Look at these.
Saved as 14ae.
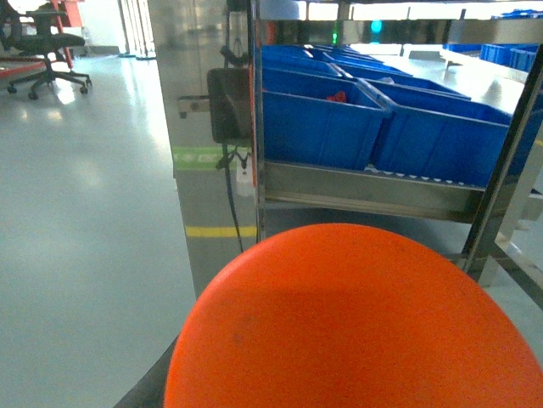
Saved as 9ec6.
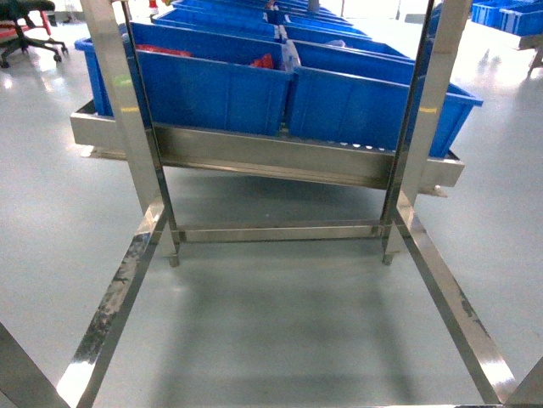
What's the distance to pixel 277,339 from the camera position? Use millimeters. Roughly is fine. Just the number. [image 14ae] 68
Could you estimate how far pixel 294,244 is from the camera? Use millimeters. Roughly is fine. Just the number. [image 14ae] 83
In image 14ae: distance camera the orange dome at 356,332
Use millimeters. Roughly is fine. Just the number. 68
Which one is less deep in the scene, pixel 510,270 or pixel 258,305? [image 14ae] pixel 258,305
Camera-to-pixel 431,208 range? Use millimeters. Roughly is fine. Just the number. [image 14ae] 911
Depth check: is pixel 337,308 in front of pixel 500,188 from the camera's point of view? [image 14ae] Yes
